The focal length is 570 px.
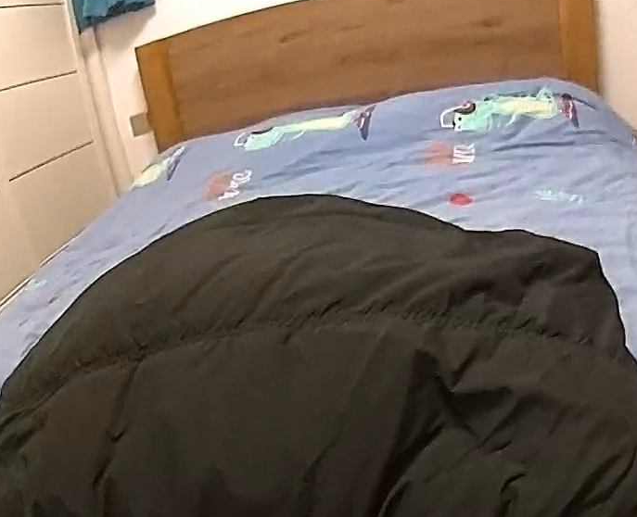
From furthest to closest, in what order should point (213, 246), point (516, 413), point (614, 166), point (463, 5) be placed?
1. point (463, 5)
2. point (614, 166)
3. point (213, 246)
4. point (516, 413)

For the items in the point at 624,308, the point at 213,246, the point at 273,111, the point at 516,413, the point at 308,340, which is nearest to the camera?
the point at 516,413

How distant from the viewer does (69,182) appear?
1913 millimetres

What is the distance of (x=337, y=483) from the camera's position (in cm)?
25.6

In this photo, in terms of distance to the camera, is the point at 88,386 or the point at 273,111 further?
the point at 273,111

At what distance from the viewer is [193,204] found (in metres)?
1.33

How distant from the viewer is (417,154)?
1.32m

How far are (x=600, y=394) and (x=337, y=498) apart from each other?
0.15 metres

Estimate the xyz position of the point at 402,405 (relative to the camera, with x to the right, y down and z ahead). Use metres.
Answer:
(0.041, 0.072, 0.268)

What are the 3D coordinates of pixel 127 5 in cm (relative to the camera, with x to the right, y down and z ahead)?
(-72.5, -96.6, 186.7)

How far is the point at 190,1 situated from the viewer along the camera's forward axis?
6.281 feet

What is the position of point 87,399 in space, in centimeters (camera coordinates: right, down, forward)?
(-14.5, 7.8, 32.2)

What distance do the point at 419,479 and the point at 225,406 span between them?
10.9 cm

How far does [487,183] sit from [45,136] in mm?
1506

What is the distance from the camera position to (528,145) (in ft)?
4.26

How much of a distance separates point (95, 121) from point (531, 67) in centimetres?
161.6

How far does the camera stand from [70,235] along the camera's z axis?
1.88 m

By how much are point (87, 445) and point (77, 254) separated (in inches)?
40.85

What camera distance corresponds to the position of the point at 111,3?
6.002 ft

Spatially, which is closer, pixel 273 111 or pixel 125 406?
pixel 125 406

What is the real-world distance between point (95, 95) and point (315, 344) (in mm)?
2141

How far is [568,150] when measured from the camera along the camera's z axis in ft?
4.01

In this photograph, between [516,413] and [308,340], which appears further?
[308,340]
